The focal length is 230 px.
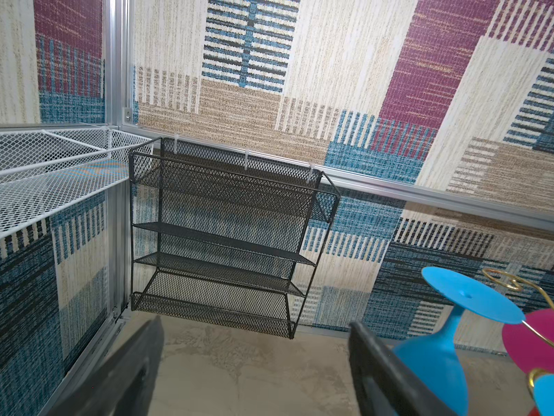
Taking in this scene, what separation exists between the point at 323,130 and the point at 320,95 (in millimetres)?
64

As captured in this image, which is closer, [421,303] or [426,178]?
[426,178]

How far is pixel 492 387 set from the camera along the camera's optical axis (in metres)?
0.60

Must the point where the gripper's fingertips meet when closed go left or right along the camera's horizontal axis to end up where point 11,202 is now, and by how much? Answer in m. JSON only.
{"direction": "left", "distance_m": 0.241}

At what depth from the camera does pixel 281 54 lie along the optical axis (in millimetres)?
432

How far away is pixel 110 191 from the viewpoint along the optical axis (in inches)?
18.39

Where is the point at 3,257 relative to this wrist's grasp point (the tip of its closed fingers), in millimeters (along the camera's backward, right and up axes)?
(-166, -332, -10)

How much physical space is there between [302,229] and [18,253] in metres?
0.49

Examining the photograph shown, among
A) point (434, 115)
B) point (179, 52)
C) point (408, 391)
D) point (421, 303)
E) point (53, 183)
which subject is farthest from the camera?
point (421, 303)

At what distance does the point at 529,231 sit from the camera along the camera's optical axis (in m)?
0.63

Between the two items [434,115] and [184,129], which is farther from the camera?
[434,115]

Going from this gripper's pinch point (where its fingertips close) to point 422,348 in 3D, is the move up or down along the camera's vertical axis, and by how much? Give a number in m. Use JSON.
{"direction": "down", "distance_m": 0.088}

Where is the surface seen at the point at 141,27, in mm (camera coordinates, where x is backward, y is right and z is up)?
(-398, -248, 310)

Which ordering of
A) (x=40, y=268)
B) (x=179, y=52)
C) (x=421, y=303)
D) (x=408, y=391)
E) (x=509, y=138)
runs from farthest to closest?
1. (x=421, y=303)
2. (x=509, y=138)
3. (x=179, y=52)
4. (x=40, y=268)
5. (x=408, y=391)

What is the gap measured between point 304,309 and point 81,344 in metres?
0.51

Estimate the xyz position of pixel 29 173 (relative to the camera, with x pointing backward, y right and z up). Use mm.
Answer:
(-236, -278, 36)

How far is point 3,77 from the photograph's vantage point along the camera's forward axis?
23.0cm

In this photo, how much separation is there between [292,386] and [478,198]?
57.1cm

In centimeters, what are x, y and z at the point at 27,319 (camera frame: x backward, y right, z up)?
(-31.1, -36.3, -15.2)

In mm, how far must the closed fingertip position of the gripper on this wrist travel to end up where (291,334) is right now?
421

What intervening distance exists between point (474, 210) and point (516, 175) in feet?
0.49

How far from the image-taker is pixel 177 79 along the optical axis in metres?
0.43

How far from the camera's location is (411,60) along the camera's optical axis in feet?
1.50

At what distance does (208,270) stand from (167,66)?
0.41m

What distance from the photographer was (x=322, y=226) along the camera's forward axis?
0.57 m

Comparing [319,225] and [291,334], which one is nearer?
[291,334]

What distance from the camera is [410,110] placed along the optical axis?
491 mm
